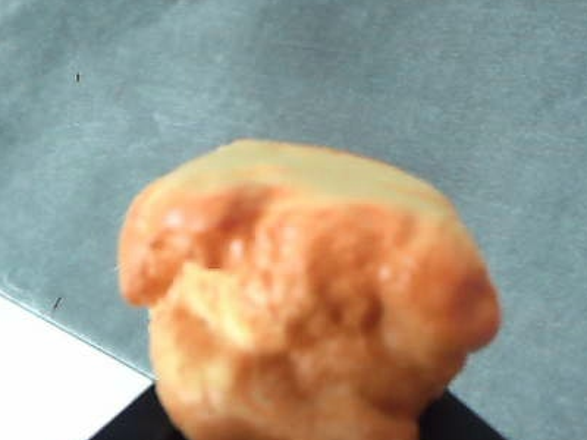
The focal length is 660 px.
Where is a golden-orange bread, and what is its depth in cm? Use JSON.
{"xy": [308, 321], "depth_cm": 7.7}
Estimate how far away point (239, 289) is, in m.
0.078
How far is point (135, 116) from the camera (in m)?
0.425
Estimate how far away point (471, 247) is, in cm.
8.5
